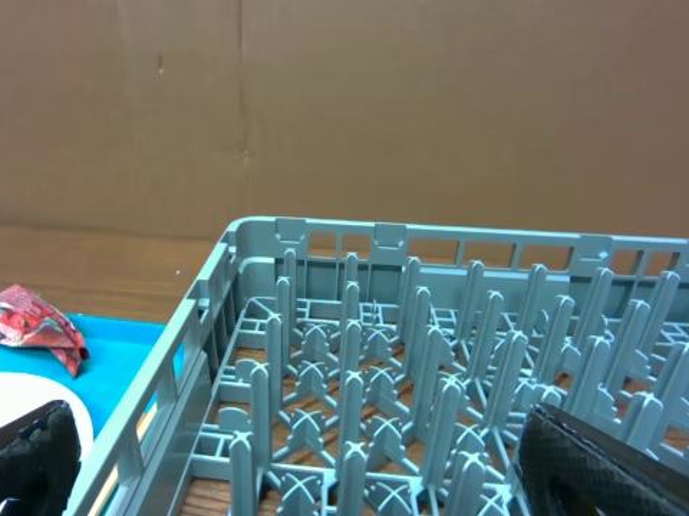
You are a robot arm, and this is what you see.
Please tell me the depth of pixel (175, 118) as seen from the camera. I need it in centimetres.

Around 56.6 cm.

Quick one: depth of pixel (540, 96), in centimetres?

54.3 cm from the camera.

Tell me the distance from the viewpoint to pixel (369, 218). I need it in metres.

Depth: 0.613 m.

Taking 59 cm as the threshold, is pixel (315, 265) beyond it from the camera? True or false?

False.

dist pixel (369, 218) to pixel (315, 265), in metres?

It's about 0.180 m.

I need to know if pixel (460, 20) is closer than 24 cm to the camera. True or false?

False.

